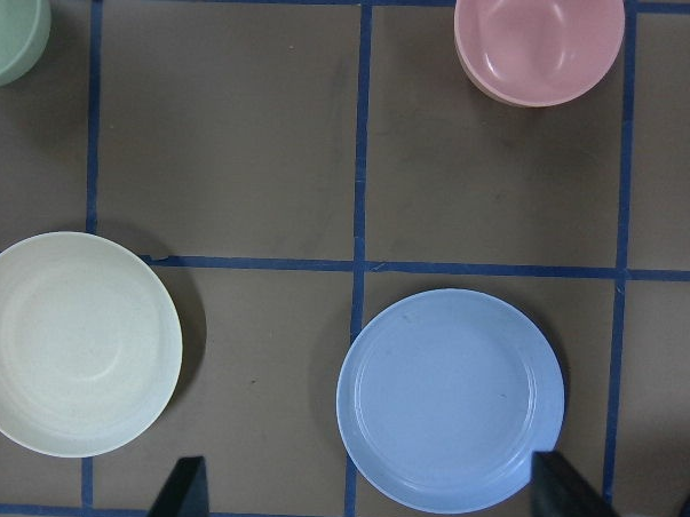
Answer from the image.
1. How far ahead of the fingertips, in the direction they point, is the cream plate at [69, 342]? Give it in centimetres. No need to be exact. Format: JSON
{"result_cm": 33}
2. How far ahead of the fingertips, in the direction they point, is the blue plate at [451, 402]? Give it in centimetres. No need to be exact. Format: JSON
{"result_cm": 32}
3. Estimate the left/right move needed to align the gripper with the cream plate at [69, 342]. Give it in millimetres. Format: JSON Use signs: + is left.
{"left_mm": 250}
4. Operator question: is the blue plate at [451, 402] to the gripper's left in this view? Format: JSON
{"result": false}
